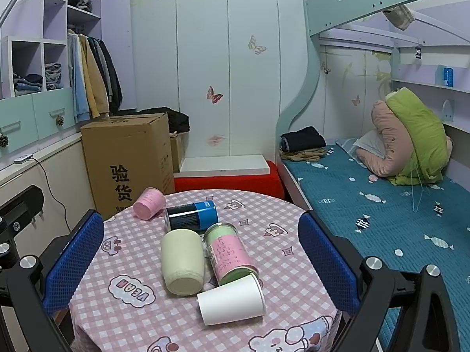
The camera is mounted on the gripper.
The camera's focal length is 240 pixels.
- object length the pink cup located at [150, 203]: 0.088 metres
- Euclidean the teal mattress located at [357, 199]–the white paper cup located at [237, 300]: 1.087 metres
- straight-line distance the pink cup located at [150, 203] to the blue-black can located at [196, 217]: 0.138 metres
